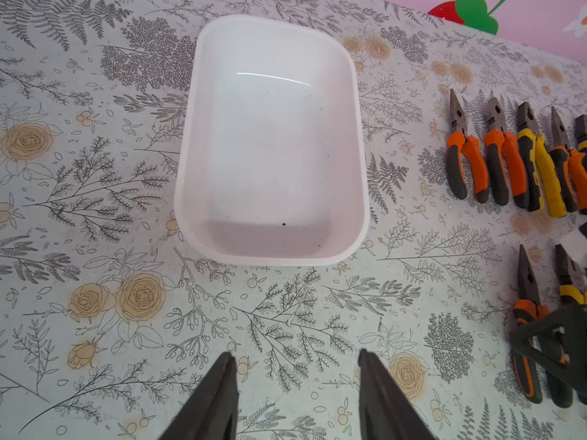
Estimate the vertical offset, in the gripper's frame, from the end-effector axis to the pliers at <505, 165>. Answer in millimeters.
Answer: It's 27 mm down.
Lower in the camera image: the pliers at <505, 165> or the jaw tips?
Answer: The jaw tips are lower in the camera image.
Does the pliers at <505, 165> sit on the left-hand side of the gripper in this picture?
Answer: No
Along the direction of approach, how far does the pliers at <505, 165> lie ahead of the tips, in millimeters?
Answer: Estimated 293 mm.
